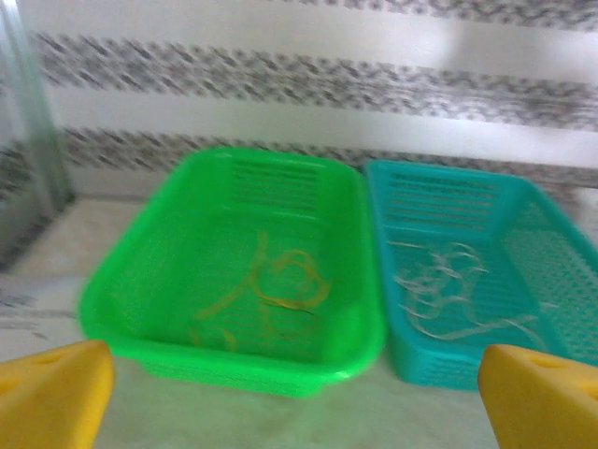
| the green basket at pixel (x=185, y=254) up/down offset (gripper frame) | 17.5 cm down. |
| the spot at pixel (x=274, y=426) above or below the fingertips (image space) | Below. |
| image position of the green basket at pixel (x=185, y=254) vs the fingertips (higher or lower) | Higher. |
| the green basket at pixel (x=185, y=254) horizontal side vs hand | Left. |
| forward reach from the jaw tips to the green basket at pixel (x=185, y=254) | 35.2 cm. |
